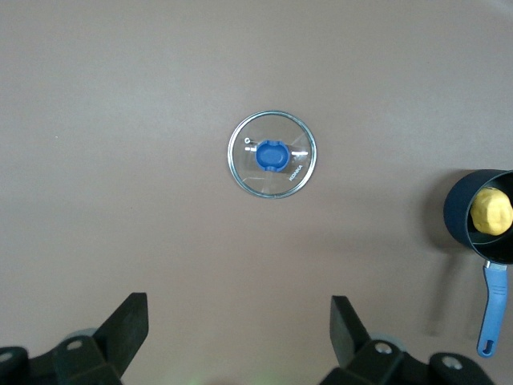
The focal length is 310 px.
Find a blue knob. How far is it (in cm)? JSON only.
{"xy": [273, 154], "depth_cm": 56.1}
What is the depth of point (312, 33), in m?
0.579
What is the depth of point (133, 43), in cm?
59.4
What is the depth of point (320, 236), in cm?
63.8
